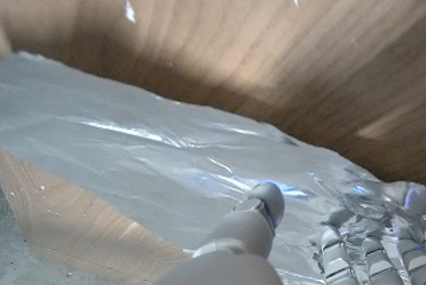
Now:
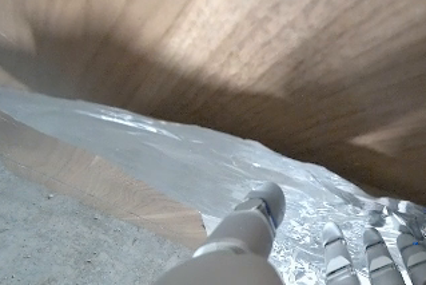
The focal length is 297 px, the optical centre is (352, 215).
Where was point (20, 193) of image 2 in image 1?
[42, 274]
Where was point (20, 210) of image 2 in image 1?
out of view
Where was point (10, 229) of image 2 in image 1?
out of view
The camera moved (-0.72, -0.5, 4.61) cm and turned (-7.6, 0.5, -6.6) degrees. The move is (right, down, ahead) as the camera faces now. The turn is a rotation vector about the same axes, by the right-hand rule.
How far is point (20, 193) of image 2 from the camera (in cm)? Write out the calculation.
Same point in image 1: (42, 274)
Lens distortion: small, but non-square pixels can throw off triangulation
Estimated depth ≈ 76.2 cm
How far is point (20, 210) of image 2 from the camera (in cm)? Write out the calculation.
Same point in image 1: out of view, so can't triangulate
Estimated depth ≈ 75.6 cm
